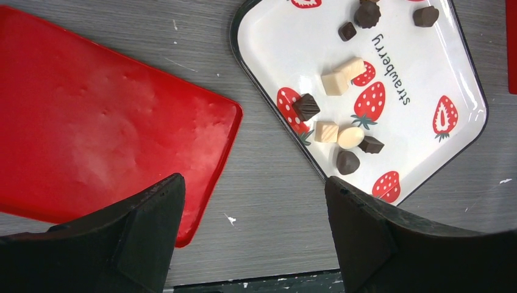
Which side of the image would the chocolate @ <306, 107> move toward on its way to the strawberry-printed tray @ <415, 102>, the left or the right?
right
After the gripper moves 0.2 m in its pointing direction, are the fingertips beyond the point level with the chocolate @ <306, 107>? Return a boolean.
true
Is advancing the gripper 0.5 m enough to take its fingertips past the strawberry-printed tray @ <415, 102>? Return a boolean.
true
